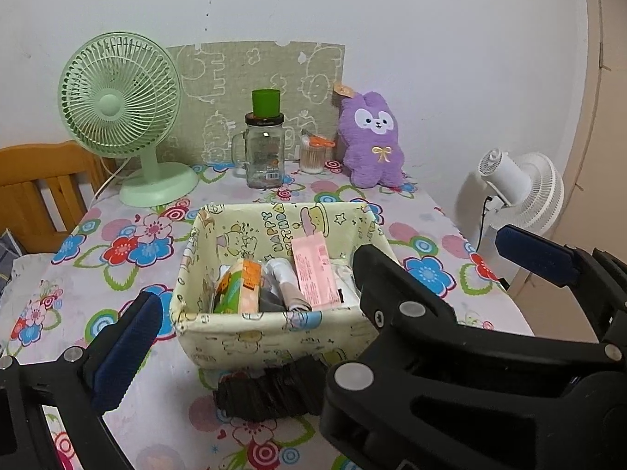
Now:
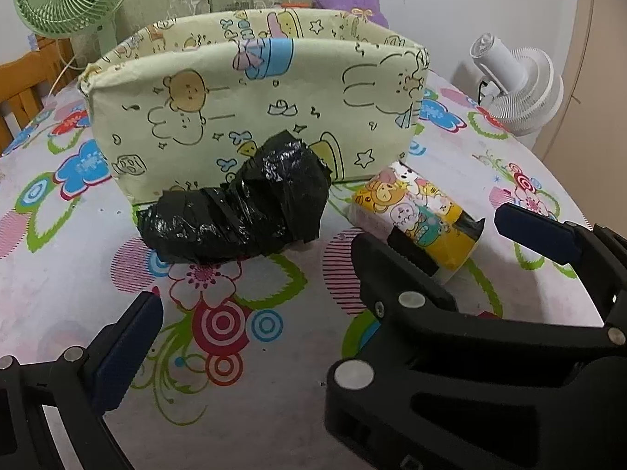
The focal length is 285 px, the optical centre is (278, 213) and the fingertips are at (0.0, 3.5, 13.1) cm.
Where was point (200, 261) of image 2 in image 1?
[251, 419]
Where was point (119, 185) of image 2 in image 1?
[183, 348]
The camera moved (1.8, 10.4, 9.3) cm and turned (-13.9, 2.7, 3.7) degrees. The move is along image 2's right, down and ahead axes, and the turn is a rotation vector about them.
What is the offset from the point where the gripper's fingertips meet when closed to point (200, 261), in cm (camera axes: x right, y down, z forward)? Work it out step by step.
Same point in image 1: (251, 419)
Lens distortion: too large to triangulate
Depth: about 14.1 cm
Right of the camera = (x - centre x) * depth / focal length = (200 - 278) * 14.1 / 285 = -3.9 cm
Down from the camera = (y - centre y) * depth / focal length = (261 - 213) * 14.1 / 285 = 2.4 cm
From the fingertips = (right, down, depth) - fingertips = (-3.9, 2.4, 14.1) - (0.0, 3.5, 13.1) = (-3.9, -1.1, 1.0) cm
If I closed now, would that point be between the fingertips? maybe
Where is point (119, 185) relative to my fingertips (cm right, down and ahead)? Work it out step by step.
Same point in image 1: (183, 348)
Lens distortion: too large to triangulate
Depth: about 16.4 cm
Right of the camera: about -10.4 cm
Down from the camera: about -1.8 cm
From the fingertips = (right, down, depth) - fingertips = (-10.4, -1.8, 16.4) - (0.0, 3.5, 13.1) = (-10.4, -5.3, 3.3) cm
If I closed now, would that point be between the fingertips? no
